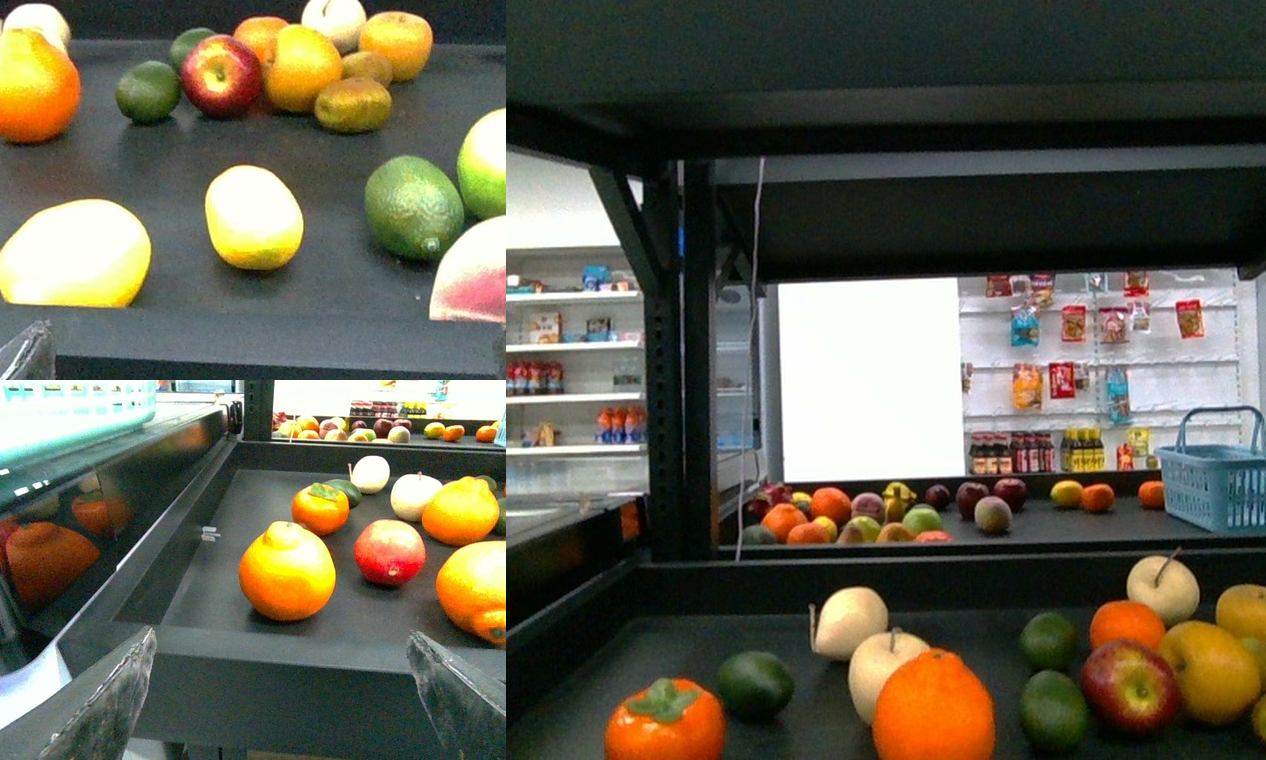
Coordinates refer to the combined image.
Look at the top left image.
[request] i need the depth for the red apple at (219, 72)
[reply] 0.559m
[request] i need the depth for the surface at (500, 296)
[reply] 0.231m
[request] i need the depth for the surface at (409, 209)
[reply] 0.335m
[request] i need the depth for the surface at (426, 94)
[reply] 0.654m
[request] i need the depth for the surface at (91, 281)
[reply] 0.263m
[request] i need the depth for the surface at (441, 201)
[reply] 0.337m
